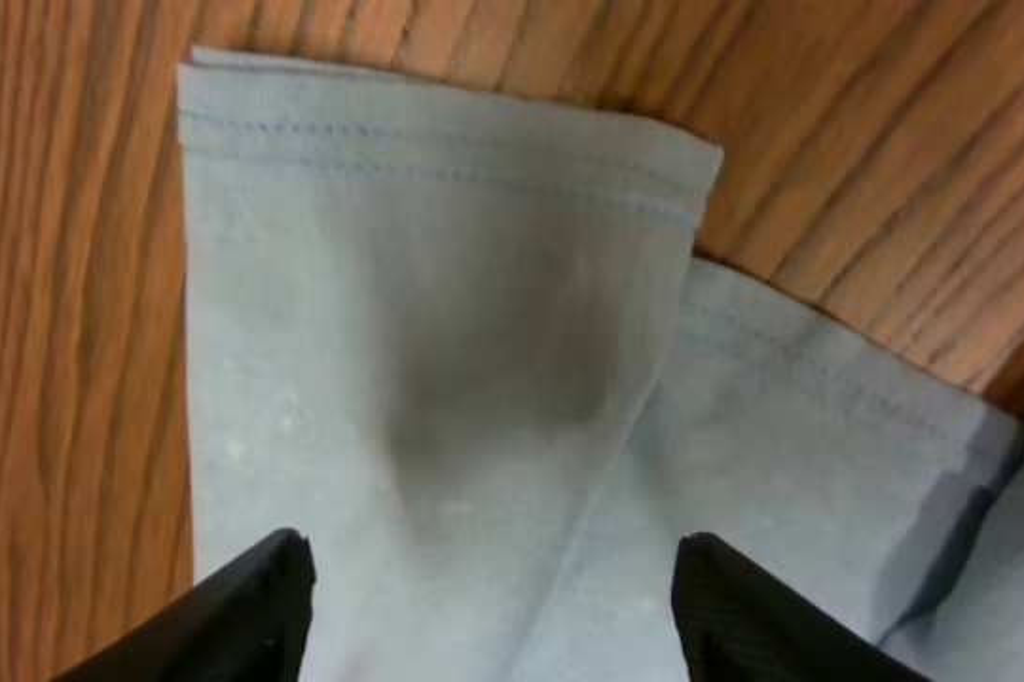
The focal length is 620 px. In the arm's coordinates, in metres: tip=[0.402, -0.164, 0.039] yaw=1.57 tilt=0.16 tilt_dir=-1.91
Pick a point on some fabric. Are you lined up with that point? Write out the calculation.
Fabric: at (507, 396)
Going straight down, the gripper lands at: (521, 425)
Offset right in the picture: about -0.003 m
Offset up in the picture: about 0.007 m
Picture right, in the arm's axes = (cos(yaw), sin(yaw)) = (cos(1.57), sin(1.57)) = (0.001, 1.000)
Picture up, in the arm's axes = (-sin(yaw), cos(yaw)) = (-1.000, 0.001)
Move = offset right * picture right + offset up * picture up = -0.003 * (0.001, 1.000) + 0.007 * (-1.000, 0.001) = (-0.007, -0.003) m
Goal = tip + move = (0.402, -0.164) + (-0.007, -0.003) = (0.395, -0.167) m
Distance to move = sqrt((-0.007)^2 + (-0.003)^2) = 0.008 m
Lined up (within 0.02 m)? 0.008 < 0.02, so yes
